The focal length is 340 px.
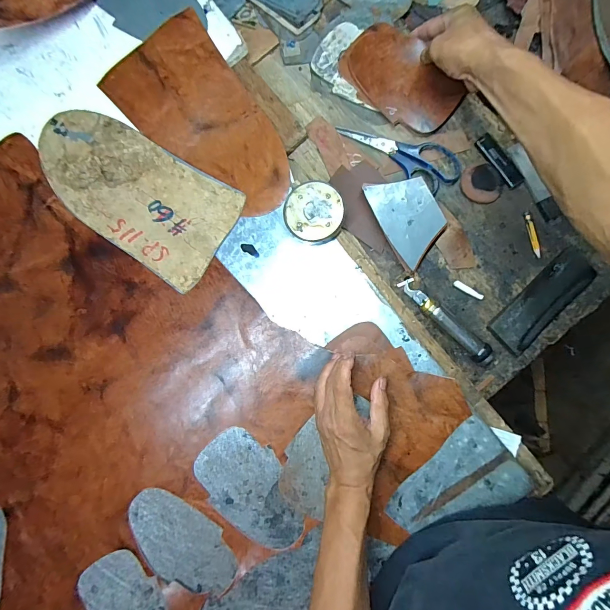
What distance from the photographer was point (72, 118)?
45.3 cm

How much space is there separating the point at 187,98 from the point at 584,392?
5.200 feet

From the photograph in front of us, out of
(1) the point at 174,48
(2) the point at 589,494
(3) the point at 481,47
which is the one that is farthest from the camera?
(2) the point at 589,494

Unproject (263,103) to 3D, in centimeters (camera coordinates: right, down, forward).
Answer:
(-5.7, -27.6, 46.2)

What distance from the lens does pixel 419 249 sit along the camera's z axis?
44.2 cm

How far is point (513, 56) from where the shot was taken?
33.6 centimetres

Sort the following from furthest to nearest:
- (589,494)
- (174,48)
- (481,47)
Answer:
(589,494) > (174,48) > (481,47)

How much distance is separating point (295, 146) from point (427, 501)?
495 mm

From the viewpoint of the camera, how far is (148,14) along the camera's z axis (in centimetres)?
45.2

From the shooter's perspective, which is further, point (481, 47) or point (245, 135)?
point (245, 135)

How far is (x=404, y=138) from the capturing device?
0.474 meters

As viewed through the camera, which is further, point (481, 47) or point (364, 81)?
point (364, 81)

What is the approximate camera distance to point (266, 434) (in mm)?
440

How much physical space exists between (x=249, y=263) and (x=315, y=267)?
0.295 feet

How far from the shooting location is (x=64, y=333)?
456 mm

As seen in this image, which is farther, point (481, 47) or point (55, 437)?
point (55, 437)

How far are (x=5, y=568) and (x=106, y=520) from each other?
15.2 centimetres

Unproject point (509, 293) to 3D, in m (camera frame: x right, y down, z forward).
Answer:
(0.274, -0.016, 0.452)

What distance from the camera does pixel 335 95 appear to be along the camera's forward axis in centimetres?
48.4

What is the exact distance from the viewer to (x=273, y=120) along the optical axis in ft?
1.517

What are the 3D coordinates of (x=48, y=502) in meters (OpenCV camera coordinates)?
(-0.346, 0.267, 0.456)

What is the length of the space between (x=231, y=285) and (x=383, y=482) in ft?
1.046

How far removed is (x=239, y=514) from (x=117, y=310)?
31.4cm
